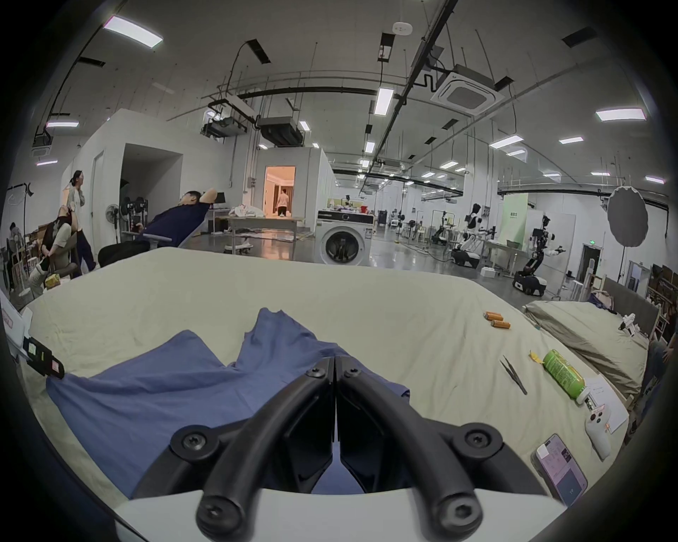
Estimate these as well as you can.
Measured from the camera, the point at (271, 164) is 631.9 centimeters away.
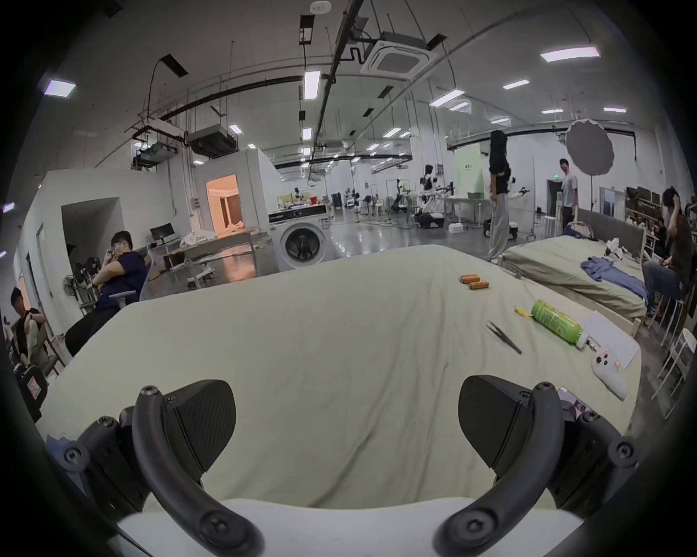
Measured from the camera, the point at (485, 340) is 37.3 centimeters away.
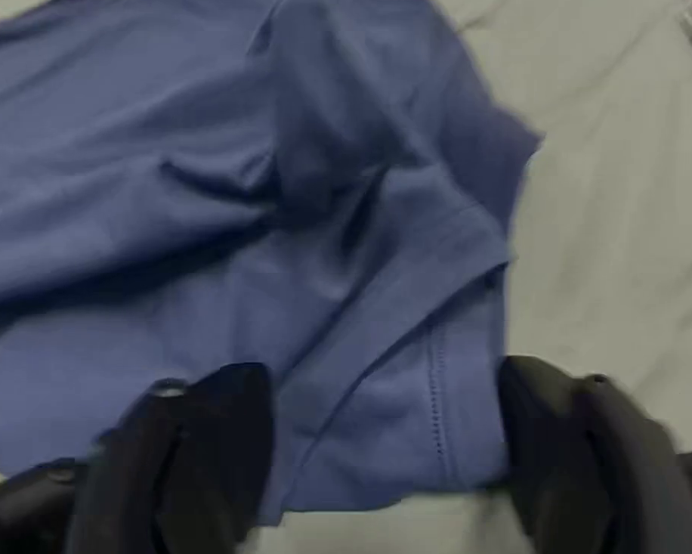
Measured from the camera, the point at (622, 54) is 18.5 centimeters away.
